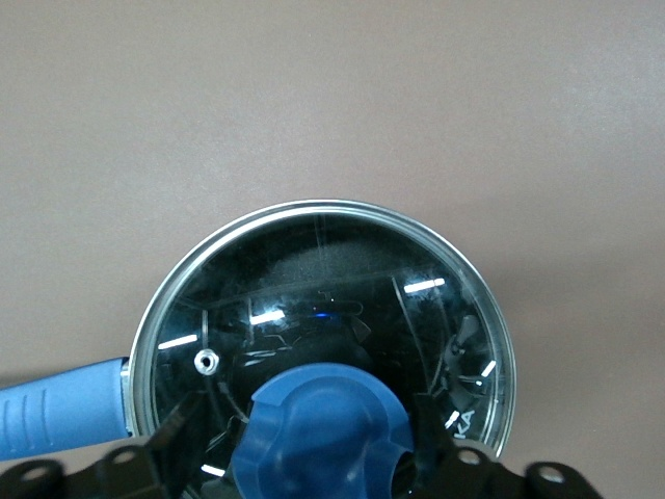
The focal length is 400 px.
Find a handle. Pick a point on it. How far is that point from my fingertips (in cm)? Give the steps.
Where the fingertips would meet: at (310, 406), depth ≈ 16.4 cm
Handle: at (70, 410), depth ≈ 18.0 cm
Forward = object depth - fingertip depth = 18.0 - 16.4 = 1.6 cm
Right of the fingertips ≈ -10.9 cm
Down from the fingertips ≈ 0.8 cm
Total distance = √(forward² + right² + down²) = √(1.6² + (-10.9)² + 0.8²) = 11.0 cm
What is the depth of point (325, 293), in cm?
18.6
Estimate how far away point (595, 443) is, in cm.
27.6
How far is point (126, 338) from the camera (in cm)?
26.1
